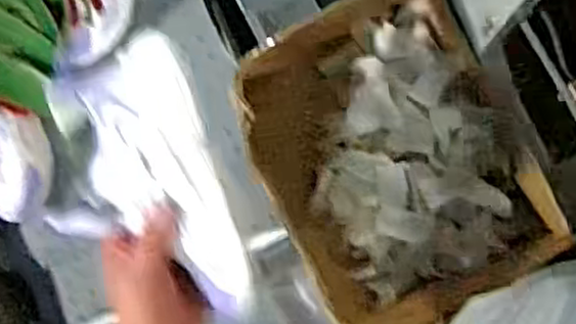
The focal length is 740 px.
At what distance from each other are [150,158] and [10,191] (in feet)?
1.47

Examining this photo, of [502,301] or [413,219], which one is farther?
[413,219]

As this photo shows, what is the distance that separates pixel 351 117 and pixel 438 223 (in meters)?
0.14

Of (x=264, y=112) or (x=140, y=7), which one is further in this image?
(x=140, y=7)

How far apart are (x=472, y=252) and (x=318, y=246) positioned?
0.535ft

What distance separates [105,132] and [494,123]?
418 mm

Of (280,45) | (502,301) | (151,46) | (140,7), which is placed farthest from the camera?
(140,7)

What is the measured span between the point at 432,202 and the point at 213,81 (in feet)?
0.98

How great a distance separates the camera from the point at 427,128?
771mm

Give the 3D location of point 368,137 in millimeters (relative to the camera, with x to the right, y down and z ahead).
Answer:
(86, -26, 788)

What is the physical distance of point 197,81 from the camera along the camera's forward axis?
88.7cm

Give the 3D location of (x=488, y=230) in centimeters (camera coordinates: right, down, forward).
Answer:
(21.0, 7.1, 78.0)

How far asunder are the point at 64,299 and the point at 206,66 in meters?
0.35

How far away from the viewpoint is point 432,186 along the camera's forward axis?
772 mm

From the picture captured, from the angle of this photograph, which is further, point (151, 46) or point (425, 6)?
point (425, 6)

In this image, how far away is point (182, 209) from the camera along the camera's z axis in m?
0.55

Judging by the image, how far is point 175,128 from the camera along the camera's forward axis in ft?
1.75

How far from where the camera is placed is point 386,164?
772 mm

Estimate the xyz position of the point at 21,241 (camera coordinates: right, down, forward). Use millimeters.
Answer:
(-336, 100, 934)

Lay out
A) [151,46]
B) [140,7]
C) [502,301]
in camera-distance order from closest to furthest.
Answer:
[151,46]
[502,301]
[140,7]

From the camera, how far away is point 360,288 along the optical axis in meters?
0.81

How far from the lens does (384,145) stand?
788 mm

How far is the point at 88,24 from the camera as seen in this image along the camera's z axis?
81.0 cm
